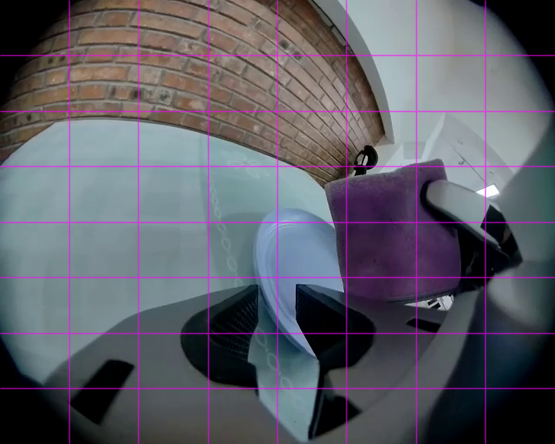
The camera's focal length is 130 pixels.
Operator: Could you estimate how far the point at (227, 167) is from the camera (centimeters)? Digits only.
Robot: 29.9
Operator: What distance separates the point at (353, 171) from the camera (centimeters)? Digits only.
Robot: 111.9
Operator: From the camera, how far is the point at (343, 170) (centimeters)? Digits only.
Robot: 103.3
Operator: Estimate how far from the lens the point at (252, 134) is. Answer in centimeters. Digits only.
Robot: 50.1
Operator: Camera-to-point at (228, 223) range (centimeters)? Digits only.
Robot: 18.7
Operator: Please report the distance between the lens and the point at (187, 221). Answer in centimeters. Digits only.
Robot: 15.0
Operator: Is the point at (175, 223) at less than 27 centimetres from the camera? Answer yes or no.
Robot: yes
